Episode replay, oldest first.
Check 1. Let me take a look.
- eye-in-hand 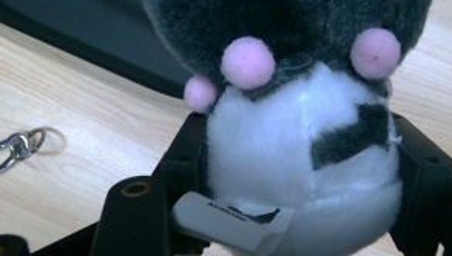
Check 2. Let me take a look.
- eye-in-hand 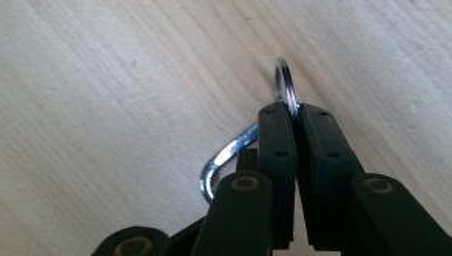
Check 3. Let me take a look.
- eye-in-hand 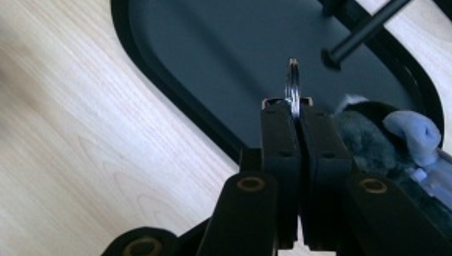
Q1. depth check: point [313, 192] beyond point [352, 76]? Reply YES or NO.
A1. NO.

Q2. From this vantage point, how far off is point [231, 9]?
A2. 28.4 centimeters.

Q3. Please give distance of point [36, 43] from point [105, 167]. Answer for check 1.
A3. 11.6 centimeters.

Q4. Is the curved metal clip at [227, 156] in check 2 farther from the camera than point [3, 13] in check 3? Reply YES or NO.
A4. NO.

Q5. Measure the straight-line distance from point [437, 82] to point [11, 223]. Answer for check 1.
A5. 36.8 centimeters.

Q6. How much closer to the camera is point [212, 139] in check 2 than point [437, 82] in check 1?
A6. 12.4 centimeters.

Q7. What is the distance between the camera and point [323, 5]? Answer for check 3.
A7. 27.0 centimeters.

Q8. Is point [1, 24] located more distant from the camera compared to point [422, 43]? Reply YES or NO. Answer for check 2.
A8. YES.

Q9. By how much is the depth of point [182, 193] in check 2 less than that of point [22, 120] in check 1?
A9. 16.7 centimeters.

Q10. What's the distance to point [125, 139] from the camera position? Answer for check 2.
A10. 13.0 centimeters.

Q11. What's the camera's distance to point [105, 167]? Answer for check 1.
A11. 28.8 centimeters.

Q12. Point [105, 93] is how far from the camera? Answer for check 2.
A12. 12.9 centimeters.

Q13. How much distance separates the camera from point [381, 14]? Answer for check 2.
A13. 11.3 centimeters.

